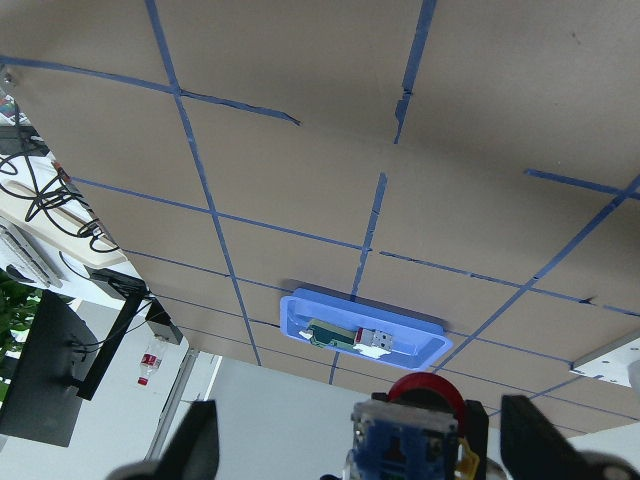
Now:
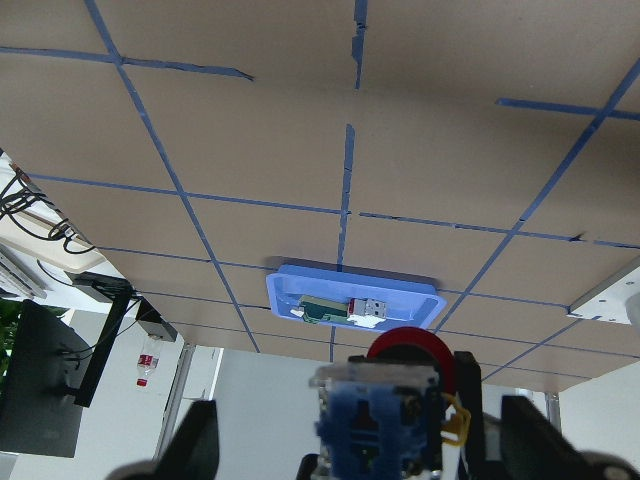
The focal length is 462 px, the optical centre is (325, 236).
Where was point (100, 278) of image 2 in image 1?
[117, 276]
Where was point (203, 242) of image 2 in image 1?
[225, 258]
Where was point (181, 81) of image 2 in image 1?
[232, 117]
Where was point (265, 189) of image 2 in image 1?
[293, 219]
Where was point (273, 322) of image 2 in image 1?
[280, 340]
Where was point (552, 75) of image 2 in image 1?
[580, 155]
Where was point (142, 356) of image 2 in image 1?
[146, 355]
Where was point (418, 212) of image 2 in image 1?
[436, 258]
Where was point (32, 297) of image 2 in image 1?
[48, 285]
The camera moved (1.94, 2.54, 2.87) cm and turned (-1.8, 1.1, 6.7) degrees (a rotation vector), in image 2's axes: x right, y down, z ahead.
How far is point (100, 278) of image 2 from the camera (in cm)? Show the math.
In image 1: (117, 276)
Lens distortion: small
Corrected for the turn = (117, 276) rotated by (1.8, -1.1, -6.7) degrees = (112, 286)
Disparity in x = 112 - 100 = 12 px
Pixels from centre = 112 - 325 = -213 px
Depth = (focal length * move right - pixels from centre * move ahead) / disparity = (462 * 1.94 - (-213) * 2.87) / 12 = (896.28 - (-611.31)) / 12 = 1507.59 / 12 = 125.6 cm
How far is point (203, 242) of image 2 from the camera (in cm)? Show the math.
In image 1: (225, 258)
Lens distortion: small
Corrected for the turn = (225, 258) rotated by (1.8, -1.1, -6.7) degrees = (218, 256)
Disparity in x = 218 - 203 = 15 px
Pixels from centre = 218 - 325 = -107 px
Depth = (focal length * move right - pixels from centre * move ahead) / disparity = (462 * 1.94 - (-107) * 2.87) / 15 = (896.28 - (-307.09)) / 15 = 1203.37 / 15 = 80.2 cm
